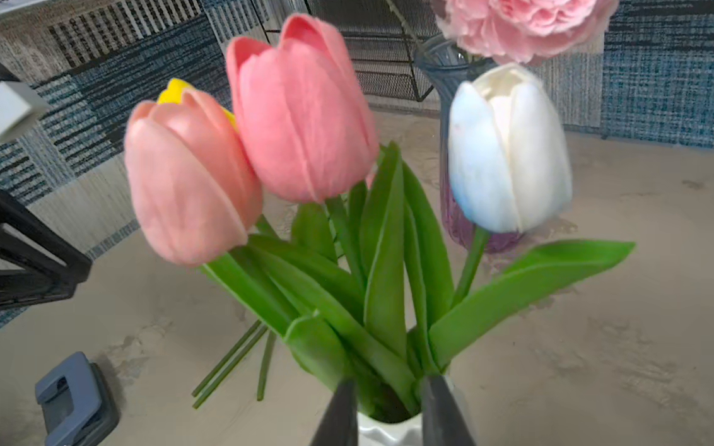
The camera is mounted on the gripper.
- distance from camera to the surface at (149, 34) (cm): 74
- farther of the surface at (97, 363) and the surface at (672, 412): surface at (97, 363)
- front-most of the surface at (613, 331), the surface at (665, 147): surface at (613, 331)
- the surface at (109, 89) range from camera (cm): 72
